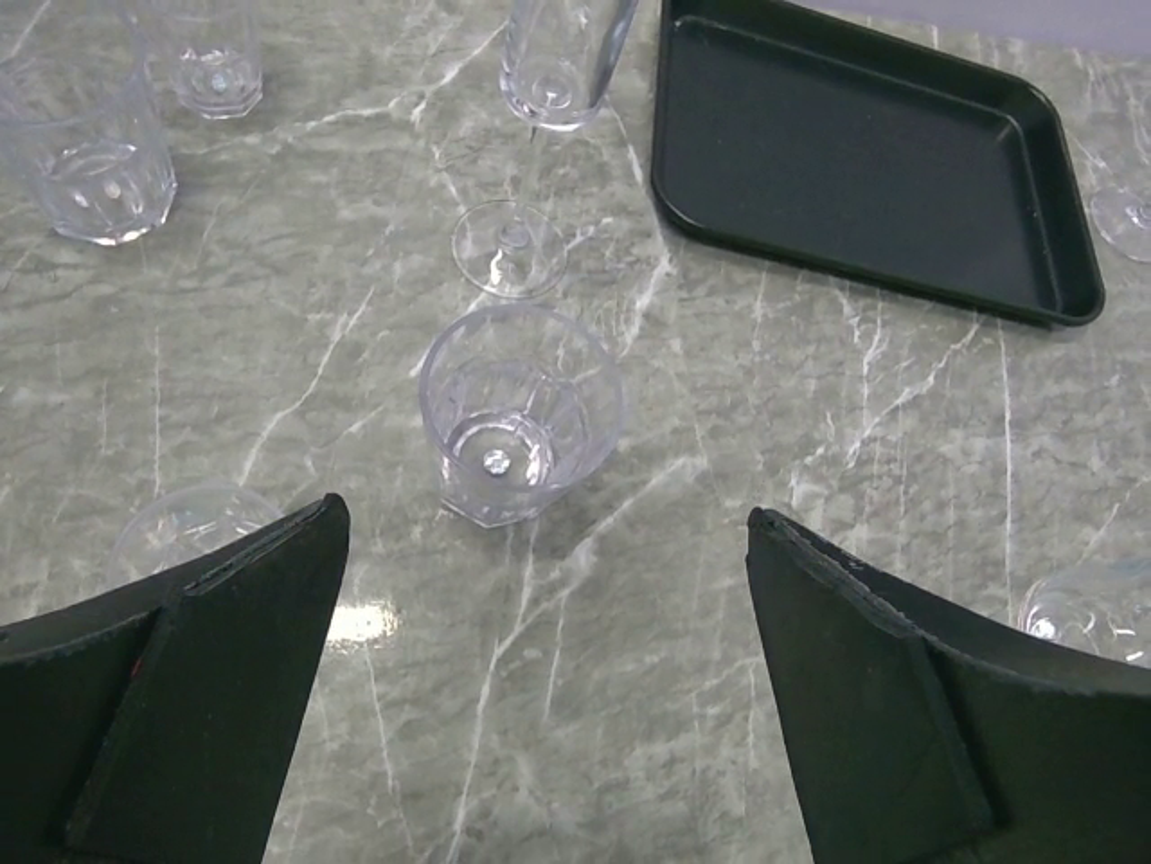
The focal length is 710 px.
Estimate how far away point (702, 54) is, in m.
0.525
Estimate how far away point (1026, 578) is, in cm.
42.1
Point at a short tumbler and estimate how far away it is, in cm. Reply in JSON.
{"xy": [522, 391], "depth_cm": 38.5}
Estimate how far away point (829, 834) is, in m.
0.101
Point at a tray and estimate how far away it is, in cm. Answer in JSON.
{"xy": [833, 144], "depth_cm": 52.3}
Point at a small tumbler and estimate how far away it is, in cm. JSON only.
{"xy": [205, 36], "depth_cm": 41.2}
